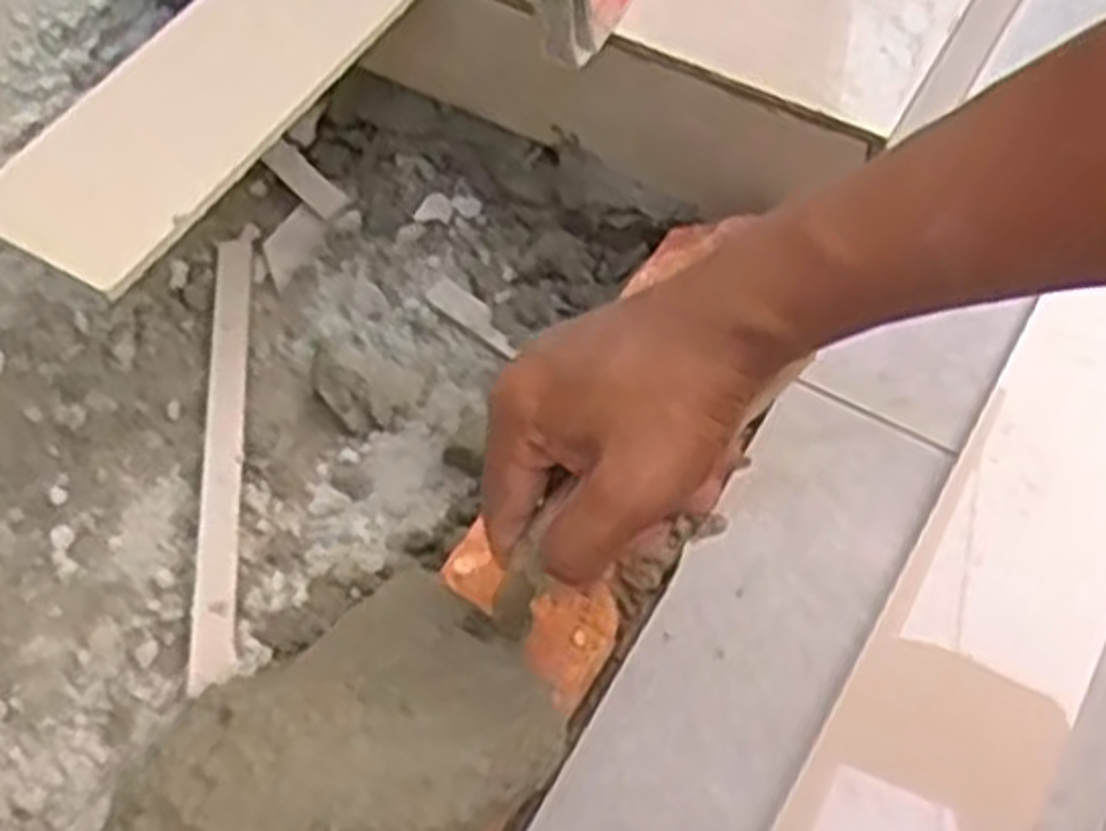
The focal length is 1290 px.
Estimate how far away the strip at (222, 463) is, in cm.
67.0
